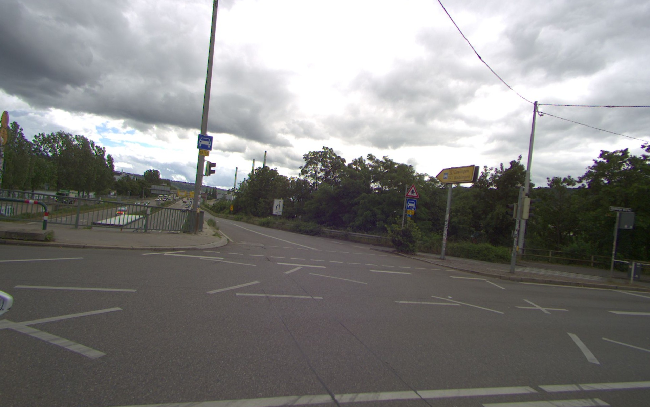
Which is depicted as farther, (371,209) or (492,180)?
(371,209)

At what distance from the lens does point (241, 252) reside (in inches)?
442

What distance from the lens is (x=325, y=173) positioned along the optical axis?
4873cm

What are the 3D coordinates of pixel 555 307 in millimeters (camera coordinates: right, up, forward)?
(5357, -2142, 7820)

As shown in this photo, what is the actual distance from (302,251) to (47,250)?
27.5 feet

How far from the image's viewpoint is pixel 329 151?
48.2 meters

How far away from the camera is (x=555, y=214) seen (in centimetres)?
3130

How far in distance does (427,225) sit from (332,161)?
20788mm

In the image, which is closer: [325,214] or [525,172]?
[525,172]

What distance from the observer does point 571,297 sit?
32.3 feet

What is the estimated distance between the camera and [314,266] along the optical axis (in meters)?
10.0

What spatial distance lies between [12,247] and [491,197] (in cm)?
2989

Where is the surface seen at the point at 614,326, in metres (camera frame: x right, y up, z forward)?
(5.76, -2.18, 6.69)

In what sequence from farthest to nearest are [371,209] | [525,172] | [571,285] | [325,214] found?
[325,214], [371,209], [525,172], [571,285]

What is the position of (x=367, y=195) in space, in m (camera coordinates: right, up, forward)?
(3.97, 1.58, 32.64)

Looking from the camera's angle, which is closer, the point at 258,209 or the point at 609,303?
the point at 609,303

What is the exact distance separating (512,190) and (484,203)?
8.15 ft

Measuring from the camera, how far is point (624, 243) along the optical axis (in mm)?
23408

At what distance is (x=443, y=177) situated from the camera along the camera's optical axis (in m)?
18.5

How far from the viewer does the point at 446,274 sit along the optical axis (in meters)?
11.7

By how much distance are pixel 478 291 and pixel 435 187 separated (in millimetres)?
26632

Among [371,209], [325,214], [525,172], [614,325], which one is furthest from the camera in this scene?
[325,214]

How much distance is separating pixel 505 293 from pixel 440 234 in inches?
806
